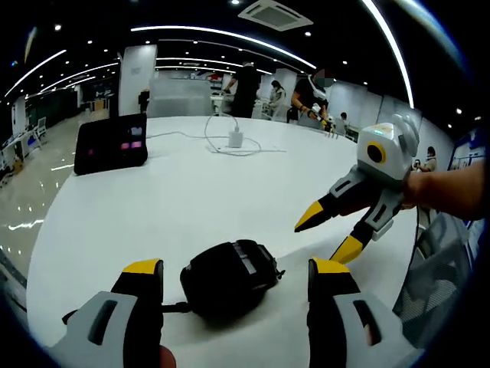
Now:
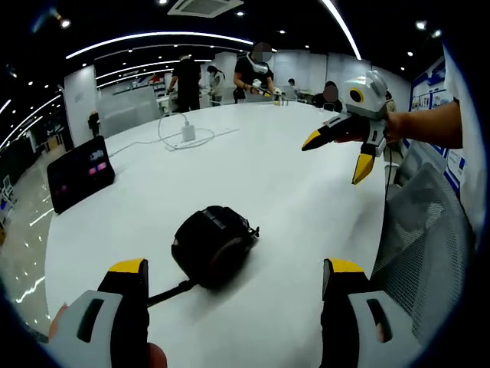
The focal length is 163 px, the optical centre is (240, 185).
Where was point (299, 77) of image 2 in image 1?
[352, 113]
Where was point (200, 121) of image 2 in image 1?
[250, 131]
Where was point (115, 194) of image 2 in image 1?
[141, 178]
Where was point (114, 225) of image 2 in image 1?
[128, 209]
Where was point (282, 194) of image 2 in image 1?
[316, 236]
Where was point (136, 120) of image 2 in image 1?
[186, 110]
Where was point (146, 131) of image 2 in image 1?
[193, 124]
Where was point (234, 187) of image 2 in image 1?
[269, 213]
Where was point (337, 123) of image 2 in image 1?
moved
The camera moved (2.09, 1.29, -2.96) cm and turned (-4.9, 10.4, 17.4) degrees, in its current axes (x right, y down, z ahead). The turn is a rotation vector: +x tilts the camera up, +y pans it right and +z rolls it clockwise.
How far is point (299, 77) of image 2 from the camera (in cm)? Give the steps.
Same point in image 1: (352, 113)
Lens distortion: too large to triangulate
Estimated depth ≈ 503.1 cm
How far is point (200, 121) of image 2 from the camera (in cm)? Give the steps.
Same point in image 1: (250, 131)
Lens distortion: too large to triangulate
Estimated depth ≈ 79.4 cm
